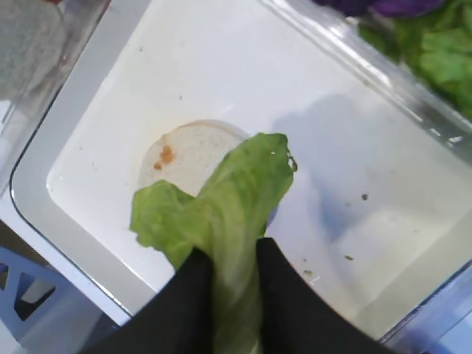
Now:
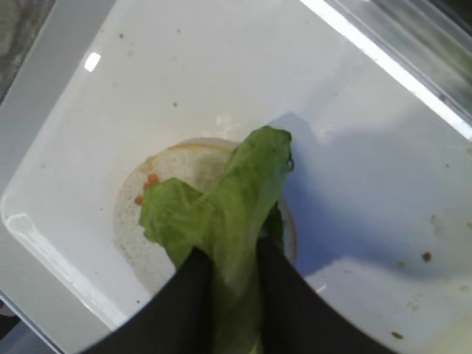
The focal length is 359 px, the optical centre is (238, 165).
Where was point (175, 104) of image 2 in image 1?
[180, 97]
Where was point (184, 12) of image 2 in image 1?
[186, 31]
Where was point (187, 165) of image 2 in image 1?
[192, 139]
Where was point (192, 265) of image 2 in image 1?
on the gripper
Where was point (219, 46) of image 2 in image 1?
[212, 54]
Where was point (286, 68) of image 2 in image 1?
[260, 67]
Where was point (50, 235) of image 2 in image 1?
[87, 202]
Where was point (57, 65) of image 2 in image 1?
[95, 71]
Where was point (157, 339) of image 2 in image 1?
on the gripper
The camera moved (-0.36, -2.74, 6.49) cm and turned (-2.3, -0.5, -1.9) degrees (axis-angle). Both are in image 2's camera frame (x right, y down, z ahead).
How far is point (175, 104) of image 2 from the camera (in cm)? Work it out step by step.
Match in image 1: (180, 97)
Lens distortion: small
Corrected for the turn = (180, 97) rotated by (2.3, 0.5, 1.9) degrees = (185, 80)
Shift in y = 80 − 104 = -24 px
Pixels from centre = 80 − 165 = -85 px
Depth = (focal length × move down − pixels from centre × move ahead) ÷ shift = (359 × (-2.74) − (-85) × 6.49) ÷ (-24) = (-983.66 − (-551.65)) ÷ (-24) = -432.01 ÷ (-24) = 18.0 cm
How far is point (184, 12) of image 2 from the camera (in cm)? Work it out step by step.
Match in image 1: (186, 31)
Lens distortion: small
Corrected for the turn = (186, 31) rotated by (2.3, 0.5, 1.9) degrees = (193, 13)
Shift in x = 193 − 184 = 9 px, too small to triangulate
Depth ≈ 16.8 cm
